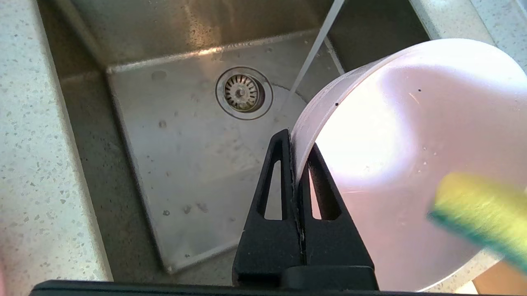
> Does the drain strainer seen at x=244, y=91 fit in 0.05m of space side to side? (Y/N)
N
